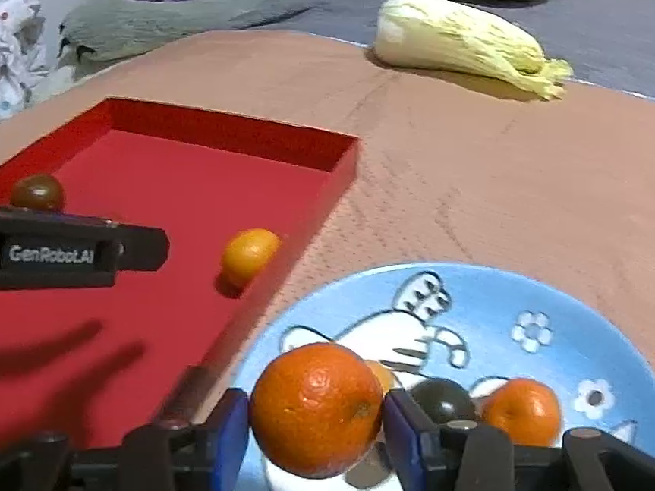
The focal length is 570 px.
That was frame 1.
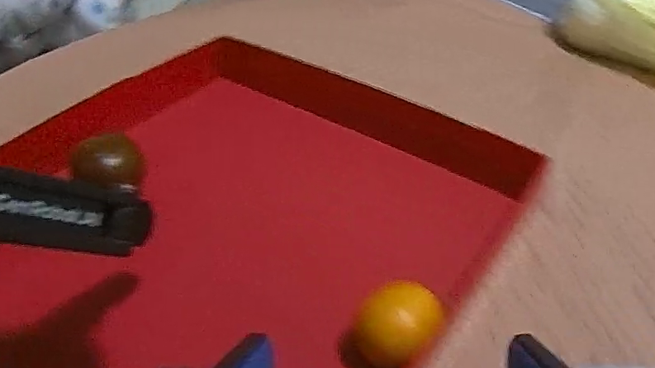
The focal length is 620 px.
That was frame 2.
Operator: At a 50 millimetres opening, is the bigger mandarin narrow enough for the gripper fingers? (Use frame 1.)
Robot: Yes.
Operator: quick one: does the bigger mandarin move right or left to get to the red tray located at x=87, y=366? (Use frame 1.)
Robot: Left.
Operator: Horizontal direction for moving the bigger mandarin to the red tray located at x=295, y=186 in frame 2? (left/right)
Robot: Left.
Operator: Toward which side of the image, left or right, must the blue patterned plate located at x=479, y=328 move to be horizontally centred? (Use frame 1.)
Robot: Left.
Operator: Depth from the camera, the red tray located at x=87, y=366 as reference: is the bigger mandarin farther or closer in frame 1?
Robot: Closer.
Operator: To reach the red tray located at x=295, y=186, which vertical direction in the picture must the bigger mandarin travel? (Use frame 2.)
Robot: Up.
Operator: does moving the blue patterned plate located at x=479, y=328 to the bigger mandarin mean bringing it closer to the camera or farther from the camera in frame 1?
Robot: Closer.
